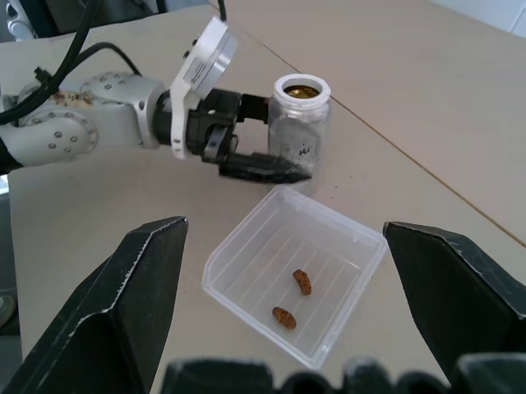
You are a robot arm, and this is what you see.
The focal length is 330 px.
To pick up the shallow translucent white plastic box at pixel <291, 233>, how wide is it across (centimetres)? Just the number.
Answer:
9.9
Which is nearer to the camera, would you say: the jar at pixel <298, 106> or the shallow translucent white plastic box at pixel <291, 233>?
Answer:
jar
